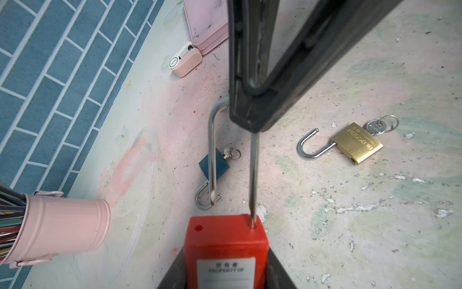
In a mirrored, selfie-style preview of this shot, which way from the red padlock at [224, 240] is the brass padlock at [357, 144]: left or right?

left

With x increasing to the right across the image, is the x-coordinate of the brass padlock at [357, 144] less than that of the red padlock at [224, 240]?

no

